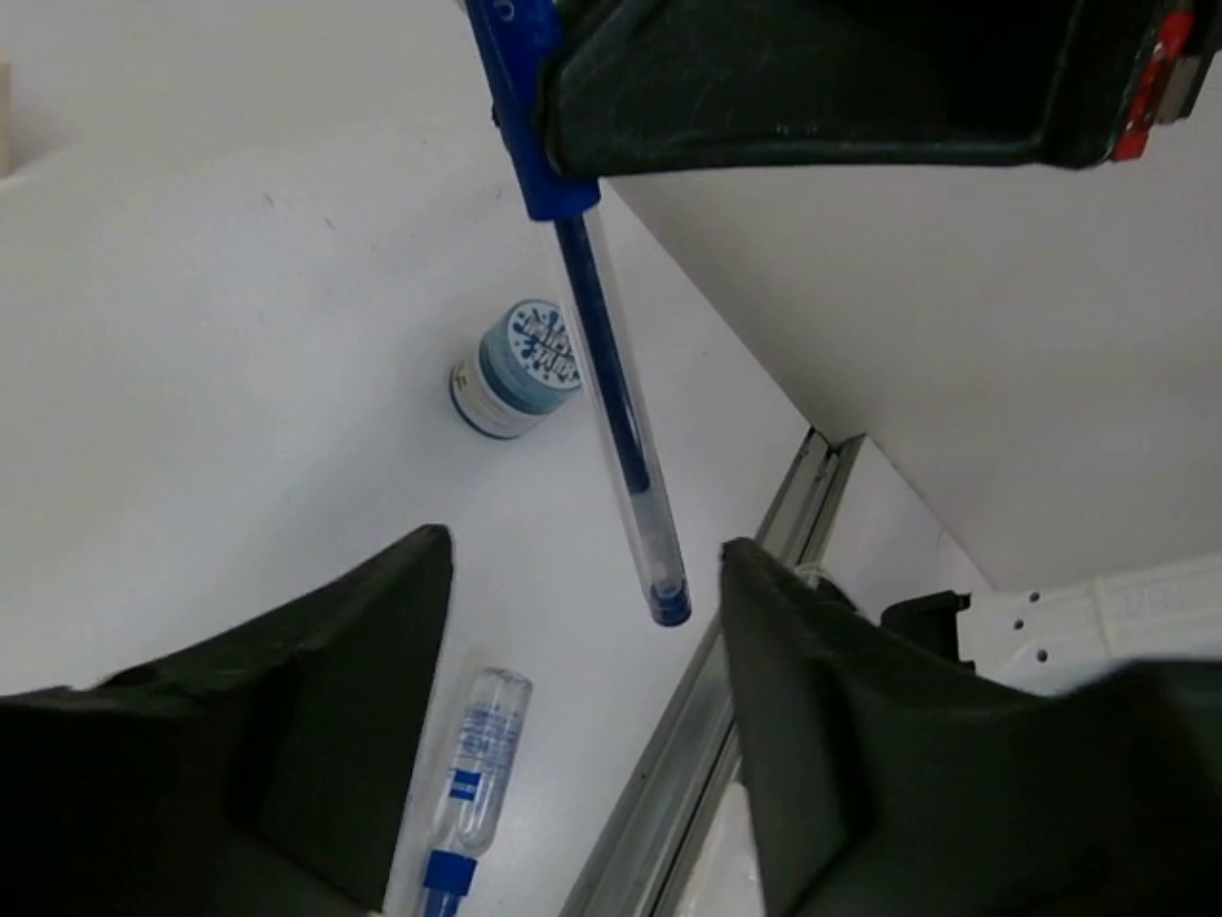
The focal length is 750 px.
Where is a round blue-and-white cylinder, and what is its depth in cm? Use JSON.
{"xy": [520, 373], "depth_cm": 43.1}
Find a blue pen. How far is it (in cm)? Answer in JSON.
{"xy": [520, 33], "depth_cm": 9.3}
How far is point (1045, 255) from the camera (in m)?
0.584
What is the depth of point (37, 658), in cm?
30.3
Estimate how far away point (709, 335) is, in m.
0.668
